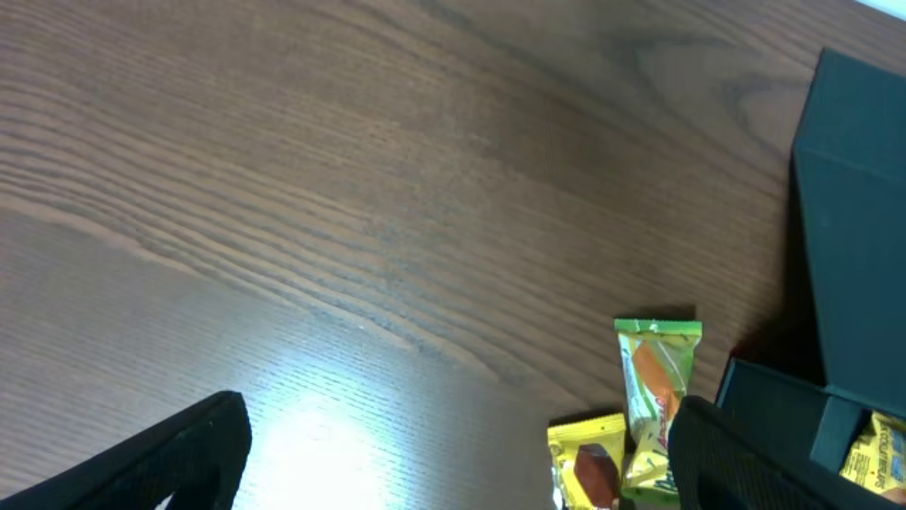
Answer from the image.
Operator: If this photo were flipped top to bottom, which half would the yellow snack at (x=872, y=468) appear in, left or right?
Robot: Right.
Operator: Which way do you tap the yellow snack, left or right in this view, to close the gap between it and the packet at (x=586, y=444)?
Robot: Left.
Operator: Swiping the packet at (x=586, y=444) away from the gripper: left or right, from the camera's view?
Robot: Right.
